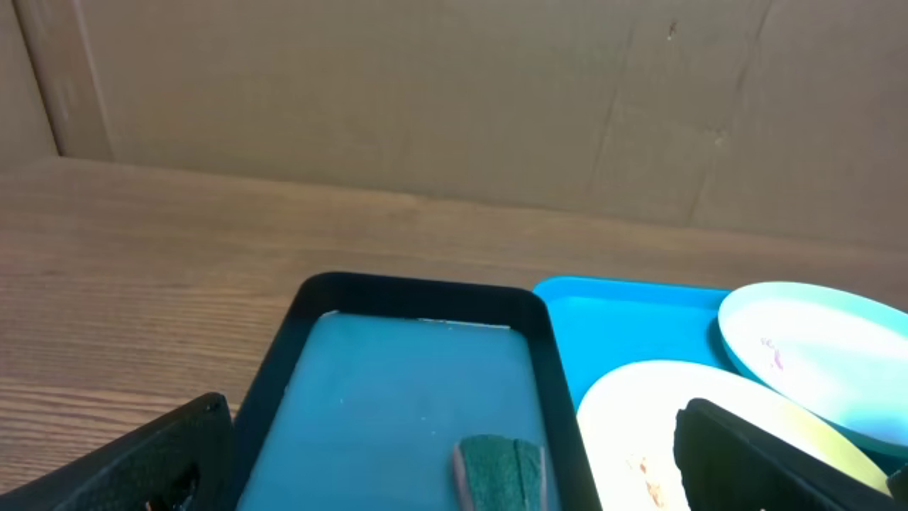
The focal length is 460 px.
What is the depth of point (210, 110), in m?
0.59
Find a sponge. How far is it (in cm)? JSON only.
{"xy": [500, 469], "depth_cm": 24.3}
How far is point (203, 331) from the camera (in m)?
0.35
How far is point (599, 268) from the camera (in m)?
0.50
